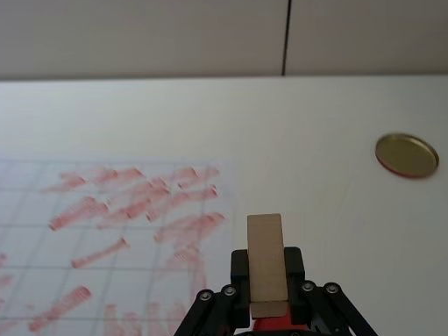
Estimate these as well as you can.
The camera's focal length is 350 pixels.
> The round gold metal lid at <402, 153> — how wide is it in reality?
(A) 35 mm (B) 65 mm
(B)
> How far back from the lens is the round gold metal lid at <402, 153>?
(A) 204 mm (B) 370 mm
(B)
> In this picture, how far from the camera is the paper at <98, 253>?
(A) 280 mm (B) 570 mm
(A)
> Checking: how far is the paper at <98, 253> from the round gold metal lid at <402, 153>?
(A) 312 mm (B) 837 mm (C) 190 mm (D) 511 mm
(A)
